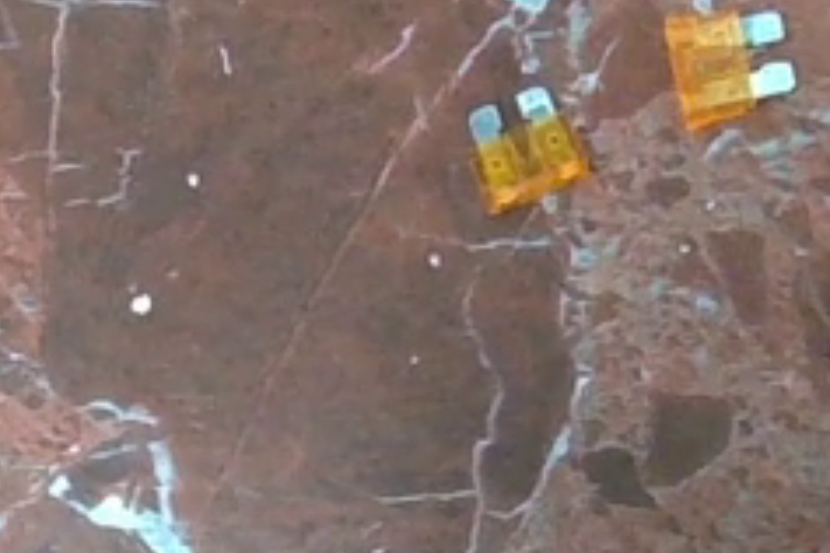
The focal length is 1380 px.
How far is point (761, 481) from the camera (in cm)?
21.9
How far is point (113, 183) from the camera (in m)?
0.256
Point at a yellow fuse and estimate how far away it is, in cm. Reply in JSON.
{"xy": [716, 78], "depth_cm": 22.7}
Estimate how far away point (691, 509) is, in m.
0.221
